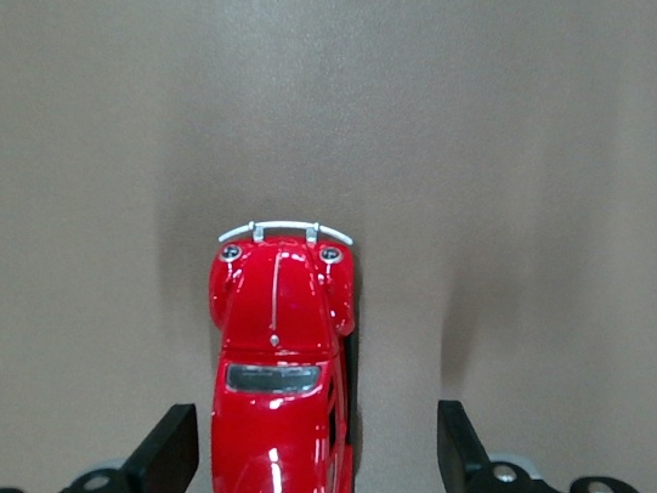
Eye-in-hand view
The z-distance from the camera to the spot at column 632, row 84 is 14.0 cm.
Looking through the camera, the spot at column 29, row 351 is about 16.7 cm away.
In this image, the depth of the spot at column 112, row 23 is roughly 15.0 cm.
